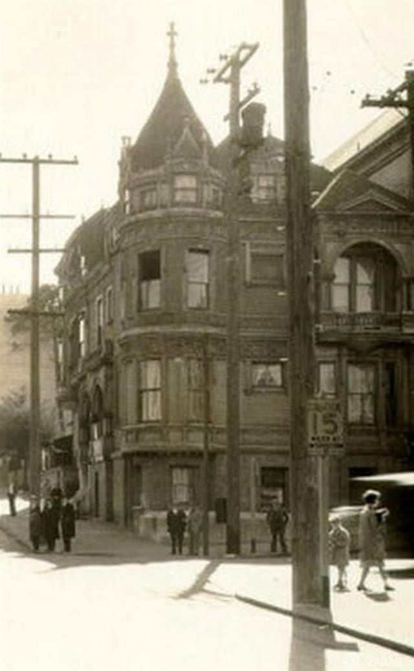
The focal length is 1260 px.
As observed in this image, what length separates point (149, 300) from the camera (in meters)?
42.3

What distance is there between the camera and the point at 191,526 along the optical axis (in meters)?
32.0

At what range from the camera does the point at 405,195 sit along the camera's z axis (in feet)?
147

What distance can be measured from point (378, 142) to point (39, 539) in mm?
21385

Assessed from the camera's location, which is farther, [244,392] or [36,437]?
[244,392]

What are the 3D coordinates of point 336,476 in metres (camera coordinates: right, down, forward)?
(4.38, 4.75, 42.41)

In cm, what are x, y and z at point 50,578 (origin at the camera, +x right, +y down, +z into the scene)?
(-286, 443, 2298)

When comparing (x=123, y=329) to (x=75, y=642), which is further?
(x=123, y=329)

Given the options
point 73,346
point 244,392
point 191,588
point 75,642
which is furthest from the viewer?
point 73,346

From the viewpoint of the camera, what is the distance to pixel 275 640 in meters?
13.6

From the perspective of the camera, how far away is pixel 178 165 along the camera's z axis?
41.4 meters

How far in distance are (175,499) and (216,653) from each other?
95.8ft

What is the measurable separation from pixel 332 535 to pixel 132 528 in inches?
840

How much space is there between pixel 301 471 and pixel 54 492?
18306 mm

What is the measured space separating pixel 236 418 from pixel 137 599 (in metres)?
10.2

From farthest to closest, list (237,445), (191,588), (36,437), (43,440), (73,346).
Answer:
1. (43,440)
2. (73,346)
3. (36,437)
4. (237,445)
5. (191,588)

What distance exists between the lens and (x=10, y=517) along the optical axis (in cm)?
4816

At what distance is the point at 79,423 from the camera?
52.1m

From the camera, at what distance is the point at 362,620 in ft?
50.9

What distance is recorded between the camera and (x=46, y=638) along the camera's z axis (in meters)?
13.3

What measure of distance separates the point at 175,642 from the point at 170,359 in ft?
92.8

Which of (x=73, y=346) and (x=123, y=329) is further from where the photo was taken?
(x=73, y=346)

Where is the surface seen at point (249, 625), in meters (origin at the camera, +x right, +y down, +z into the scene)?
(0.51, 3.50, 15.20)
